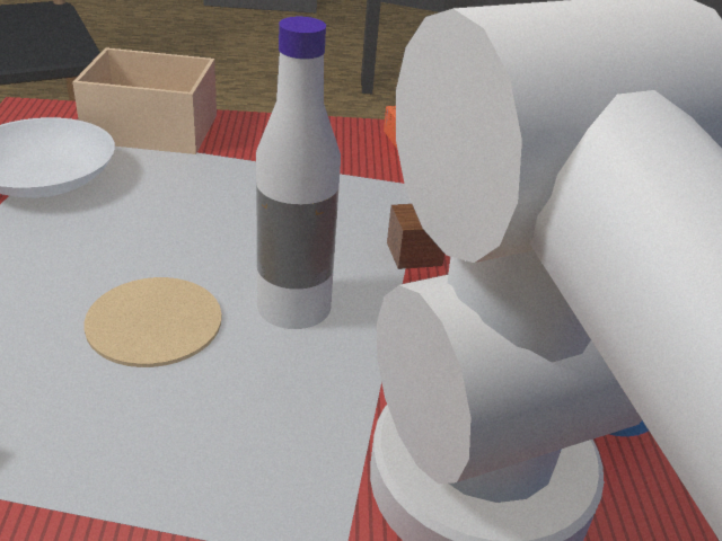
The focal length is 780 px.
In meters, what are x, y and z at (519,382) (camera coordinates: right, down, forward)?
(0.077, 0.055, 0.377)

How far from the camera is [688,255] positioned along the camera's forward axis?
0.256m

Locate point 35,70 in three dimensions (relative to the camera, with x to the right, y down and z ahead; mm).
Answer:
(-666, -410, 1583)

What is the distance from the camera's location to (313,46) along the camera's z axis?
49.0 cm

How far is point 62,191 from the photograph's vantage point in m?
0.710

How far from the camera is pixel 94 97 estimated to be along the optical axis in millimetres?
791

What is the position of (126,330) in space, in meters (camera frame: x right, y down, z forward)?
(-0.177, 0.046, 0.586)

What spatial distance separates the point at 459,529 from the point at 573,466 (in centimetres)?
8.9

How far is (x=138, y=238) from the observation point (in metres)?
0.690

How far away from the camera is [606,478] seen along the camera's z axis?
0.512 m

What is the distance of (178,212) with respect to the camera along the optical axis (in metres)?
0.729

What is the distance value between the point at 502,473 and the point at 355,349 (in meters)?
0.189

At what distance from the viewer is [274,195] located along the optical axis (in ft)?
1.770

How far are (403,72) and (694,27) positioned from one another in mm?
127

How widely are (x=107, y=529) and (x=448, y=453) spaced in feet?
0.686

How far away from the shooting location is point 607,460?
20.65 inches

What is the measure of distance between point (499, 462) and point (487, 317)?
78mm
